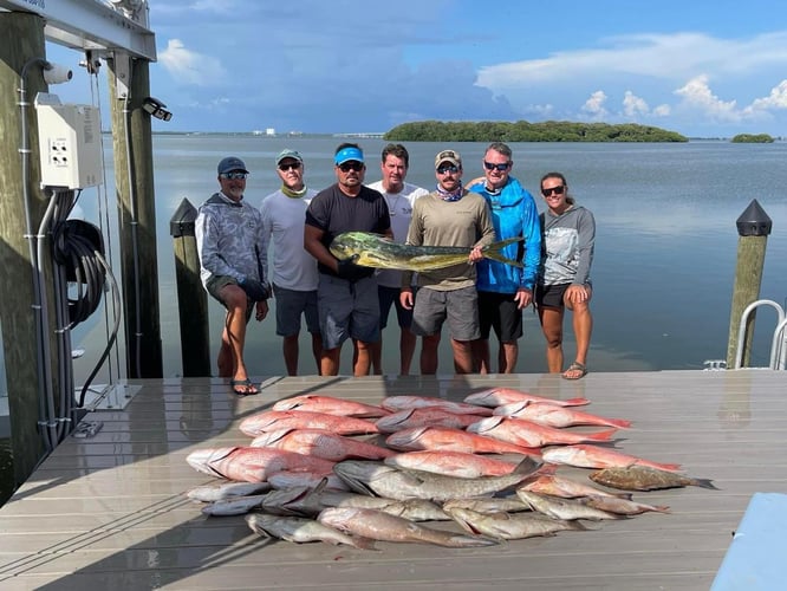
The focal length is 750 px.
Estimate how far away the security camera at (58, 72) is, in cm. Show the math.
Opposite edges: (43, 74), (73, 74)
Actual size ≈ 16.9 cm
Size in pixels = 73 - 43 = 30 px
Depth = focal length × actual size / size in pixels = 750 × 16.9 / 30 = 422.5 cm
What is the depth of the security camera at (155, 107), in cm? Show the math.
Opposite edges: (142, 100), (171, 118)
Actual size ≈ 28.4 cm
Size in pixels = √((171 - 142)² + (118 - 100)²) = 34 px
Depth = focal length × actual size / size in pixels = 750 × 28.4 / 34 = 626.5 cm
